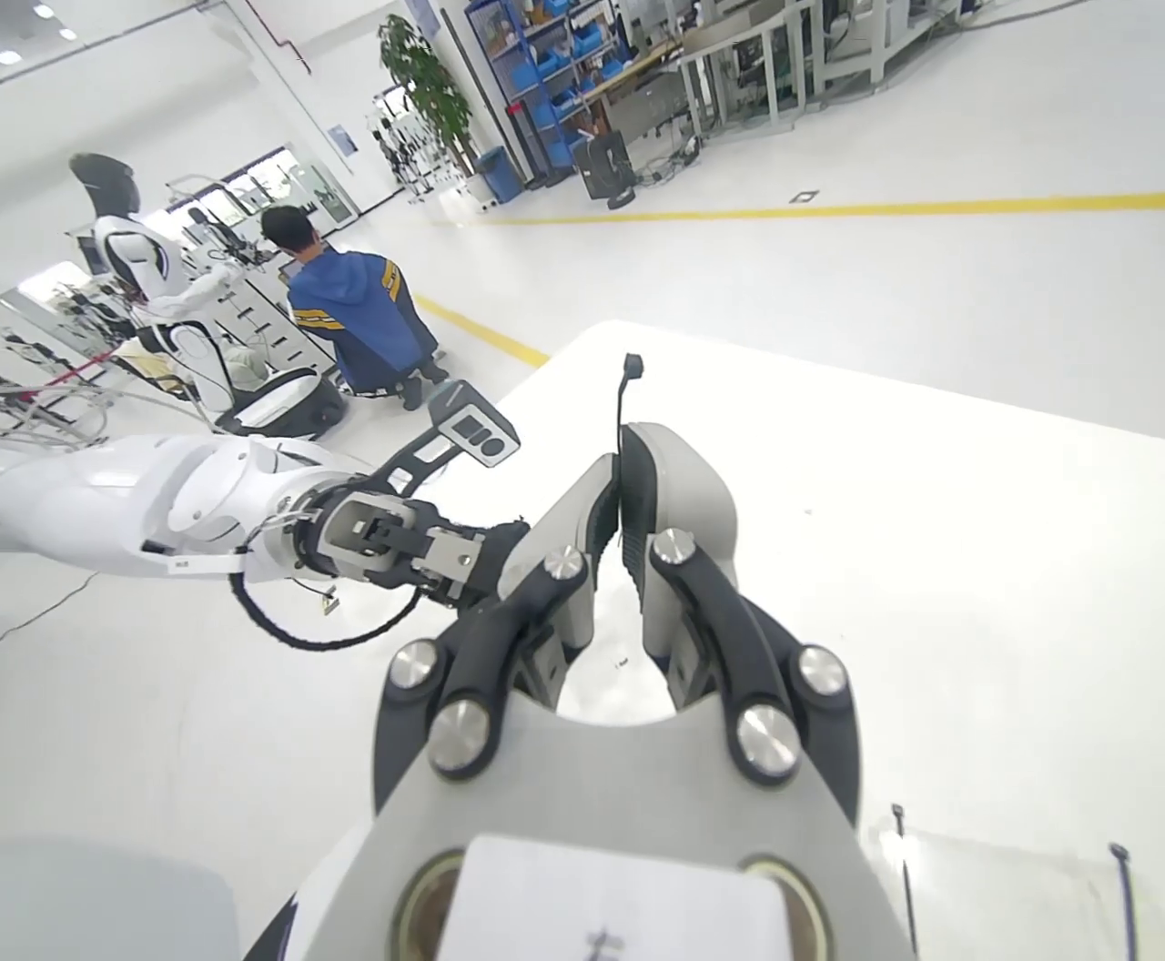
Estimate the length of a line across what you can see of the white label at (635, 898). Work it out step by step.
True size ≈ 3.6 cm
Opposite edges: (454, 898), (782, 898)
Size in the image = 782 − 454 = 328 px
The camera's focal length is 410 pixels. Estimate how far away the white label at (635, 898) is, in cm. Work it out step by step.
Distance from the camera = focal length × true size / size in the image = 410 × 3.6 / 328 = 4.5 cm
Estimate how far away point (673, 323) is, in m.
1.95
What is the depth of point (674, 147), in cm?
357.9
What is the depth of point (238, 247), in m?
2.57
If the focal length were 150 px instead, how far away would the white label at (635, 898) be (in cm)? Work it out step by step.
Distance from the camera = focal length × true size / size in the image = 150 × 3.6 / 328 = 1.6 cm
